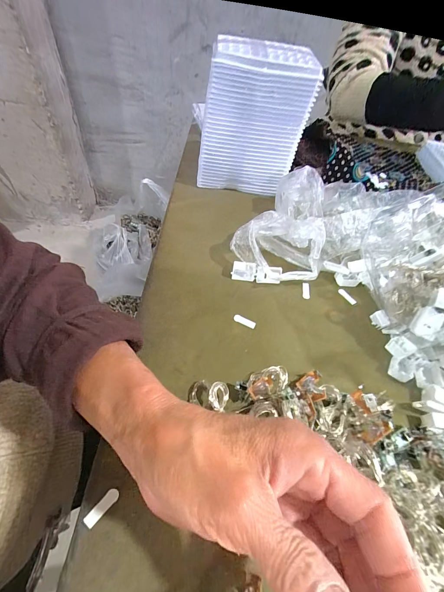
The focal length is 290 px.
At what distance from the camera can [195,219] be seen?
395mm

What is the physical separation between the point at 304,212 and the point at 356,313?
0.492 feet

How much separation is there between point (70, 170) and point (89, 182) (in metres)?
0.146

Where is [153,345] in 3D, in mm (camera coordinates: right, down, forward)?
(-64, 46, 268)

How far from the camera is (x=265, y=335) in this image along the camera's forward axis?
286 millimetres

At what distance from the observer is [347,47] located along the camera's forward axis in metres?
0.534

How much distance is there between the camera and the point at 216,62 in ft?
0.978

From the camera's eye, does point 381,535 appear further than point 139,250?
No

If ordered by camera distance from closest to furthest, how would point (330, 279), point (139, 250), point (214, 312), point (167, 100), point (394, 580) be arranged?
point (394, 580), point (214, 312), point (330, 279), point (139, 250), point (167, 100)

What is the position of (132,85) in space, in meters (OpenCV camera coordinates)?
(-0.323, -0.757, 1.034)

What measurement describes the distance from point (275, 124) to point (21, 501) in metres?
0.507

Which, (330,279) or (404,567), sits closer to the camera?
(404,567)

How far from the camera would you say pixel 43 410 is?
338mm

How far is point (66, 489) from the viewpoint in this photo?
35.1 centimetres

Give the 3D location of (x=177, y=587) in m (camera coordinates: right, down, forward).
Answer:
(-0.026, 0.172, 0.170)

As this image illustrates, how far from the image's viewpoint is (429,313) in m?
0.254

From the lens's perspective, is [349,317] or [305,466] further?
[349,317]

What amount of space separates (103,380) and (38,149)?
4.142ft

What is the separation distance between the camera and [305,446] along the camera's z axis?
0.136 meters

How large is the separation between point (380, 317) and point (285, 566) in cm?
25.2

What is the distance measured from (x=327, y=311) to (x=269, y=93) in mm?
257

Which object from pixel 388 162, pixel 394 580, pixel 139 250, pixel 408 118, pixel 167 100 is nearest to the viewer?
pixel 394 580

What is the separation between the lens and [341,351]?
0.937 ft
